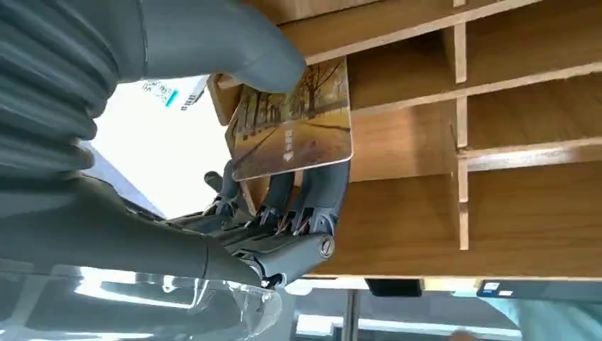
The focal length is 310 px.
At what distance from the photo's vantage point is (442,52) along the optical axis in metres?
0.132

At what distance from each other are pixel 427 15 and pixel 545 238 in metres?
0.112

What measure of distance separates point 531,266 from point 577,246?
0.071ft

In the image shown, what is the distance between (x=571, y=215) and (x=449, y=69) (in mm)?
92

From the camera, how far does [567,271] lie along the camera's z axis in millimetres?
127

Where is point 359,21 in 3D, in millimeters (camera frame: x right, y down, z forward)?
(25, -66, 134)

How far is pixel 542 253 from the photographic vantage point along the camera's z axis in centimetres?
13.4

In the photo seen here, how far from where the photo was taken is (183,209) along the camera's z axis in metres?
0.416

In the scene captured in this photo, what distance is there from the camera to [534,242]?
13.8cm

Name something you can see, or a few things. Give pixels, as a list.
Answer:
- card [295,128]

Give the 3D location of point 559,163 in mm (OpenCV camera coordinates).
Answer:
(136, -5, 160)

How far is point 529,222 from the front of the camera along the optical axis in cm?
14.5

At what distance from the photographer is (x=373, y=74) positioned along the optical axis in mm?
142

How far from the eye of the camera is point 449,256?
147 millimetres
